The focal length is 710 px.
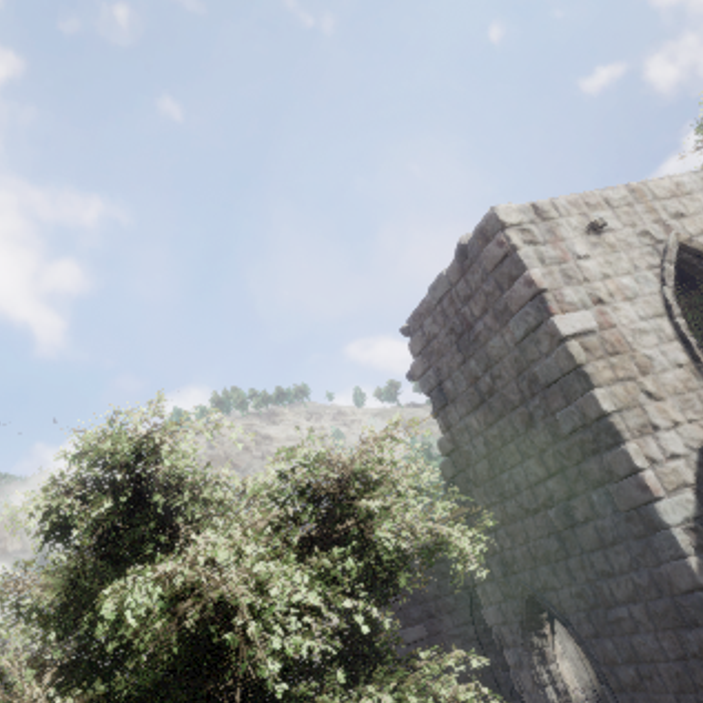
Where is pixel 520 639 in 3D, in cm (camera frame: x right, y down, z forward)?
(305, 549, 1457)

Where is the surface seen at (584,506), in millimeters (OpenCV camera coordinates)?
(3491, 2404, 12025)

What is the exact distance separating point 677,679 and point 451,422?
559cm

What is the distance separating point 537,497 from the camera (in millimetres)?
13018

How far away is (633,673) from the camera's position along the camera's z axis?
11957 millimetres

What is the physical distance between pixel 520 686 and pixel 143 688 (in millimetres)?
10482

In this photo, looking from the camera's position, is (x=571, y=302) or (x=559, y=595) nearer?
(x=571, y=302)

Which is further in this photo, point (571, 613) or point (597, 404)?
point (571, 613)

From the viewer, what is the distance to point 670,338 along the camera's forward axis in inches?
477

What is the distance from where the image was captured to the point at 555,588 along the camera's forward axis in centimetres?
1319

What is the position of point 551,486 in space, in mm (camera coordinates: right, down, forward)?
(3156, 2218, 12634)

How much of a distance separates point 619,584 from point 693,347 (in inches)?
149

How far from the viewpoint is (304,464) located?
6848 millimetres

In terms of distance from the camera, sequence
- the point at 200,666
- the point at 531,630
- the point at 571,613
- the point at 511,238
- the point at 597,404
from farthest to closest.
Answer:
1. the point at 531,630
2. the point at 571,613
3. the point at 511,238
4. the point at 597,404
5. the point at 200,666

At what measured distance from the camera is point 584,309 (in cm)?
1186

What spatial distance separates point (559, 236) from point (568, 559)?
536cm

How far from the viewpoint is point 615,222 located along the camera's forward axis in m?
12.9

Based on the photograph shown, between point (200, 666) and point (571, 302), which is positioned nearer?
point (200, 666)

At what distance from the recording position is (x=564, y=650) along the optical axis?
14.3 m

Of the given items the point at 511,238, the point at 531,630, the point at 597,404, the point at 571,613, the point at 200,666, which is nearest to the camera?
the point at 200,666

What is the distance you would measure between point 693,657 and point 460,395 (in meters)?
5.53

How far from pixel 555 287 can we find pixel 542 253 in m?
0.62

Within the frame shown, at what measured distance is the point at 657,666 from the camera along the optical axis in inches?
451
